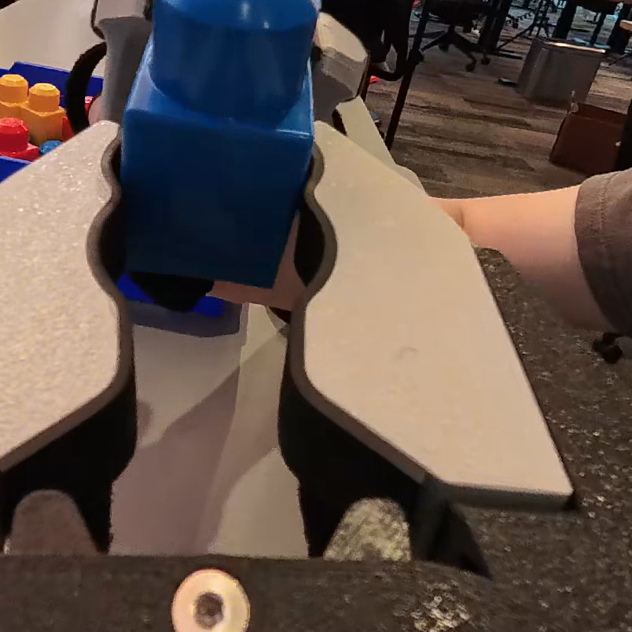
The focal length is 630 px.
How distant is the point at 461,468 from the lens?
73mm

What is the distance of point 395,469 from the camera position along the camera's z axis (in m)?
0.072

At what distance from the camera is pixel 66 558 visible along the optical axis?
2.23 inches

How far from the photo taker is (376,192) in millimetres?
106

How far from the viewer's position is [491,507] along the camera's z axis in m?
0.071

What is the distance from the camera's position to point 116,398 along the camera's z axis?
7.2cm

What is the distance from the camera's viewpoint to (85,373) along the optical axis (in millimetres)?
73
